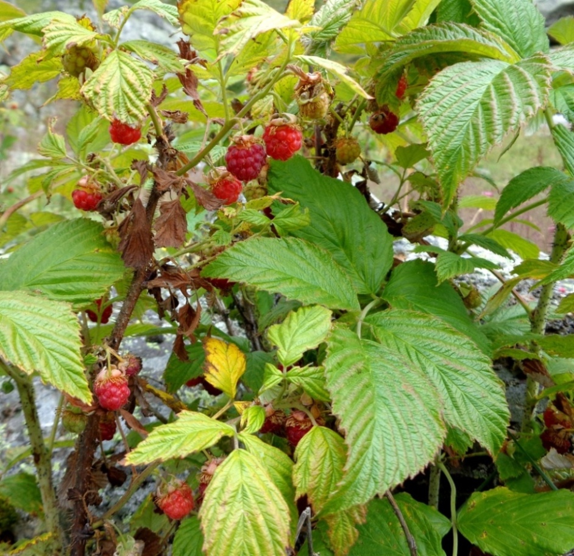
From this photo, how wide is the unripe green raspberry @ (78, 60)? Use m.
0.014 metres.

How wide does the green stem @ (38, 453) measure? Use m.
0.008 metres.

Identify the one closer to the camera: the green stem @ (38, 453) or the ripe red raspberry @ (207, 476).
The ripe red raspberry.

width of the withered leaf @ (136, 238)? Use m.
0.014 metres.

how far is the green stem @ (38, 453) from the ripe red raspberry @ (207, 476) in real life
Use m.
0.128 metres.

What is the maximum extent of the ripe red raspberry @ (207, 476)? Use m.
0.019 metres.

